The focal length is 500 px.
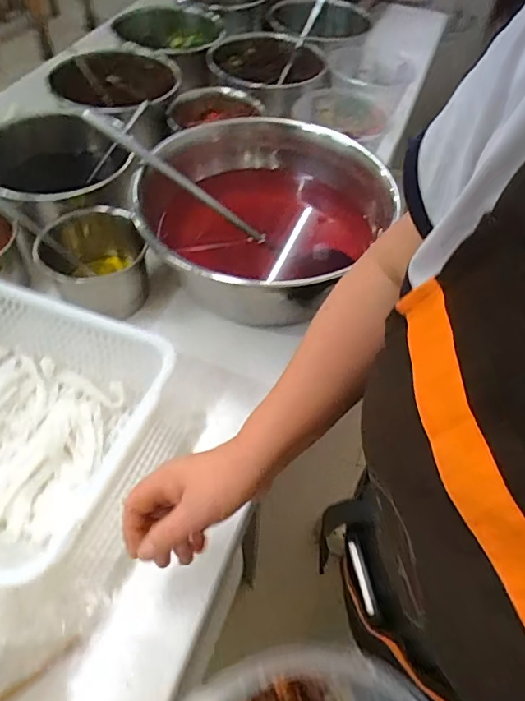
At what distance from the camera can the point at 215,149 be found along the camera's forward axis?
2.733 feet

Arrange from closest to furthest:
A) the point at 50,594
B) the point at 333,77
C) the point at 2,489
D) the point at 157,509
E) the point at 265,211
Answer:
the point at 157,509 < the point at 50,594 < the point at 2,489 < the point at 265,211 < the point at 333,77

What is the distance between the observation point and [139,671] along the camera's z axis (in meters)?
0.461

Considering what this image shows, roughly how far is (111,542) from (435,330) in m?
0.417

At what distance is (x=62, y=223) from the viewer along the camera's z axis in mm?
688

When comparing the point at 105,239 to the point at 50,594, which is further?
the point at 105,239

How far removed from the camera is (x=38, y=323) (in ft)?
1.991

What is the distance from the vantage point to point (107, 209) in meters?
0.692

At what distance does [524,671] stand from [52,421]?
0.497 meters

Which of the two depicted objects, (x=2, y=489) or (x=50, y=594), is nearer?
(x=50, y=594)

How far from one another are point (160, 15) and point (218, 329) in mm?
772

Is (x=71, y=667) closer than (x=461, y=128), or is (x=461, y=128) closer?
(x=461, y=128)

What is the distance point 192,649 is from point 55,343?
1.220 ft

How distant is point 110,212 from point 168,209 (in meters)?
0.104

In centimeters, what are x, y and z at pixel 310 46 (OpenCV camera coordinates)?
(9.8, -62.0, 101.6)

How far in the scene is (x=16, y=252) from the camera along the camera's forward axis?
2.181ft

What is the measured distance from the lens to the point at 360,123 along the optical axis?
40.95 inches

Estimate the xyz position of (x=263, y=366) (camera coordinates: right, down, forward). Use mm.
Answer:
(2, 21, 677)

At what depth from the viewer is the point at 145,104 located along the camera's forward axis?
77.4 cm

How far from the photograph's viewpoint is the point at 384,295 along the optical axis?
0.392 meters

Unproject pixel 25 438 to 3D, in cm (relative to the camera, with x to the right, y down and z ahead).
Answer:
(-26.4, 9.8, 57.5)

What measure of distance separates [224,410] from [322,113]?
66.0 centimetres

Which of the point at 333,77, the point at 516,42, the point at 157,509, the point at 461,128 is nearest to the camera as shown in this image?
the point at 516,42
